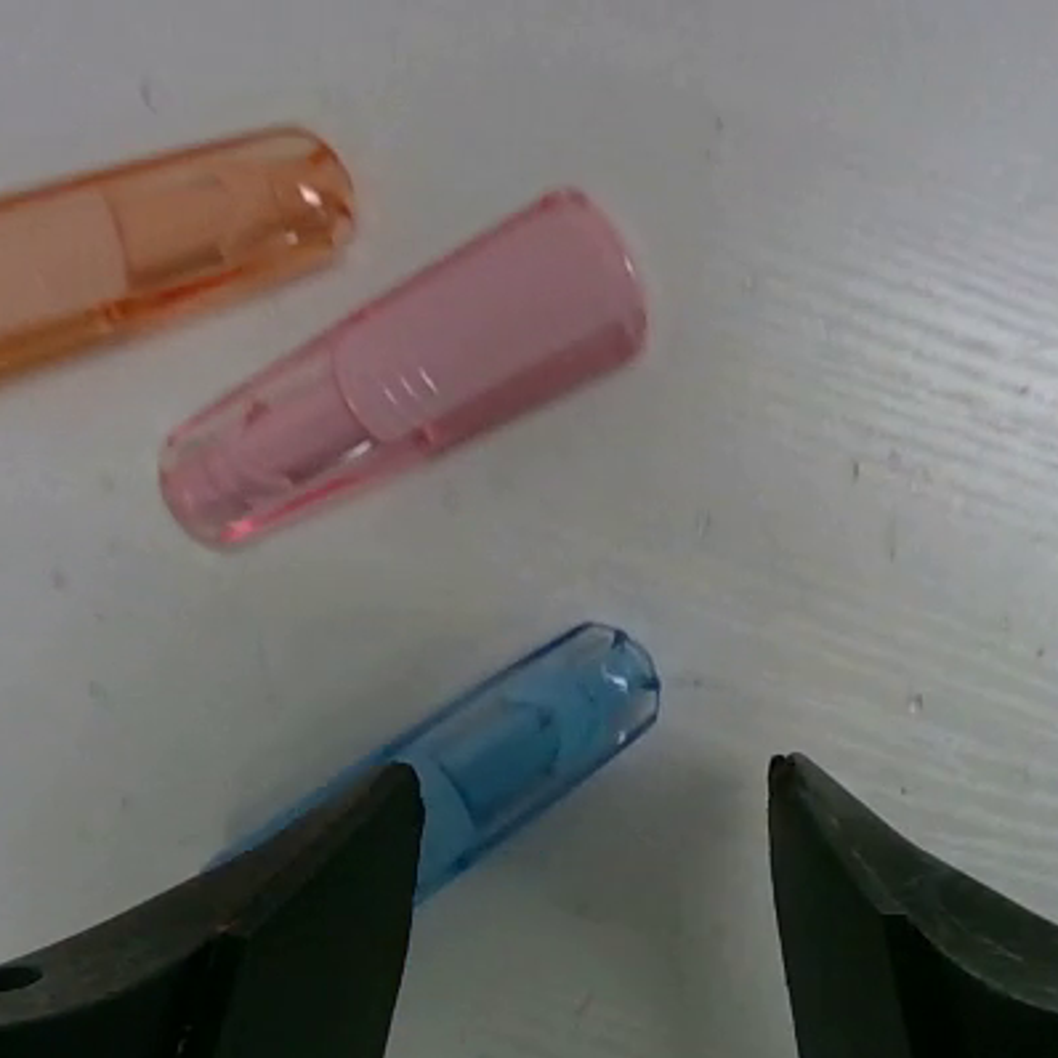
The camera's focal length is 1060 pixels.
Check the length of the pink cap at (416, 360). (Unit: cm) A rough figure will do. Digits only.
9
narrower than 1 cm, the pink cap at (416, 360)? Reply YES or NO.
NO
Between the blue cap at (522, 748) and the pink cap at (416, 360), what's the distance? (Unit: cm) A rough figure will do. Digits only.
6
